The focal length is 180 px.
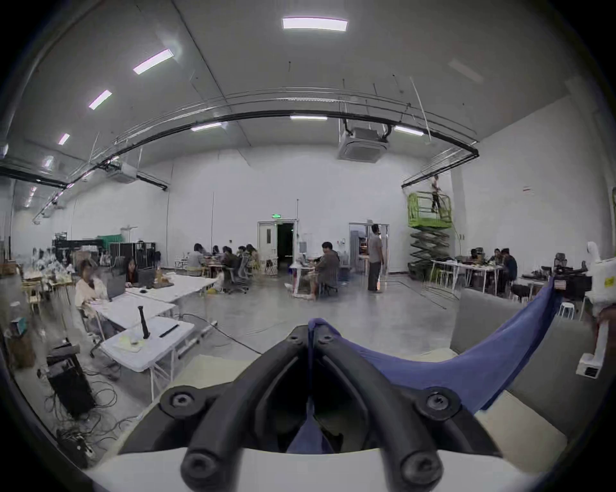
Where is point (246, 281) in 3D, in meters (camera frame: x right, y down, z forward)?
(-1.612, 0.905, 4.542)

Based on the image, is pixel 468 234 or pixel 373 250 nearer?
pixel 373 250

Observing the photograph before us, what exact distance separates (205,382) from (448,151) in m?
9.278

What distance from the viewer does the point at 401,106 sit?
3.612 metres

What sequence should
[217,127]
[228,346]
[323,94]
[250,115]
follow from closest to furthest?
[228,346], [250,115], [323,94], [217,127]

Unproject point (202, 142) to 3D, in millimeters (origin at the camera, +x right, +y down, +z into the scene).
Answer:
(-4283, -4228, 5820)

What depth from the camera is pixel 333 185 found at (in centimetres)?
686.0

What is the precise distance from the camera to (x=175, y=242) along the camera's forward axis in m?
6.628

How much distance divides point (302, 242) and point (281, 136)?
421.2 centimetres

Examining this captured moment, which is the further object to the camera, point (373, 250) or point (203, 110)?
point (373, 250)

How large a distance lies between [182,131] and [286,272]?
269.64 inches

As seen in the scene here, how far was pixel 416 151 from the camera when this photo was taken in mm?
6376

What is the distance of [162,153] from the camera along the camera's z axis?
5842 millimetres

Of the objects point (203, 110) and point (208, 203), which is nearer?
point (203, 110)

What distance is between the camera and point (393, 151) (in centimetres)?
671.4

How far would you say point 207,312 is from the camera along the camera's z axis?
90.84 inches

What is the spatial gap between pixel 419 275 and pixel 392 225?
233.4 cm

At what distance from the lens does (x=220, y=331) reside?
232.2 cm

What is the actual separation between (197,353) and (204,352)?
0.281ft

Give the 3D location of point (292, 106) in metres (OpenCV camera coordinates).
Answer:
(-0.468, -4.032, 4.256)

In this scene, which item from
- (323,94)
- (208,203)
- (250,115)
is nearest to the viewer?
(250,115)

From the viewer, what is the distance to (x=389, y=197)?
6932 millimetres

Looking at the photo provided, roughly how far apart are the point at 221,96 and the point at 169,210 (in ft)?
18.427
